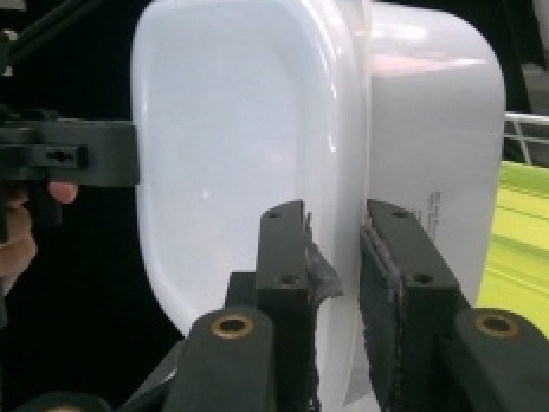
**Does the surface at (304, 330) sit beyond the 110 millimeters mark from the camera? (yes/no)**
no

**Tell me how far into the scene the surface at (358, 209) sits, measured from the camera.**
about 102 millimeters

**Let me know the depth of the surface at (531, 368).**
about 59 millimeters

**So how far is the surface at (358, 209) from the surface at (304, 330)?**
about 35 millimeters

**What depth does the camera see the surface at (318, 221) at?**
about 104 millimeters

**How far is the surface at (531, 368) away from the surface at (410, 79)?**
about 84 millimeters

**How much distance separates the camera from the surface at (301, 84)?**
about 111 millimeters

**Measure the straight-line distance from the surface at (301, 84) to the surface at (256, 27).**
about 29 millimeters

